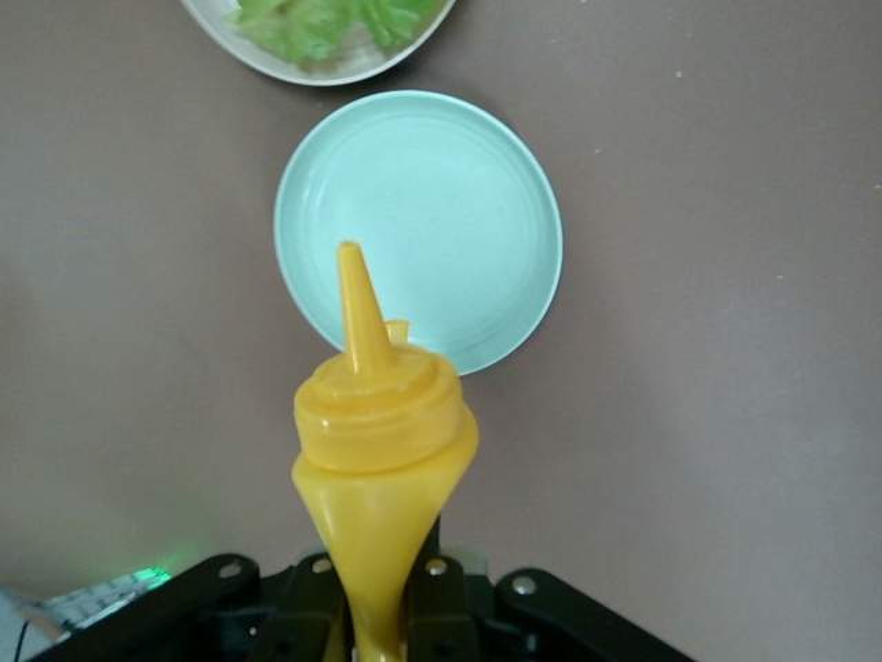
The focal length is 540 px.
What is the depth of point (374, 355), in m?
0.119
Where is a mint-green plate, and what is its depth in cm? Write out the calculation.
Pixel: (415, 175)
Edge pixels: (277, 197), (561, 258)
Size in pixels = sqrt((561 - 277)**2 + (258 - 197)**2) = 290 px
Real size ~ 19.5 cm
Depth = focal length * real size / size in pixels = 540 * 19.5 / 290 = 36.3 cm
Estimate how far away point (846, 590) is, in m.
0.447
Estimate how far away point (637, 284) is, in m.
0.369
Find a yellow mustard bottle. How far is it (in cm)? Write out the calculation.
Pixel: (387, 430)
Edge pixels: (299, 435), (456, 481)
Size in pixels = sqrt((456 - 299)**2 + (481 - 435)**2) = 164 px
Real size ~ 3.6 cm
Depth = focal length * real size / size in pixels = 540 * 3.6 / 164 = 11.9 cm
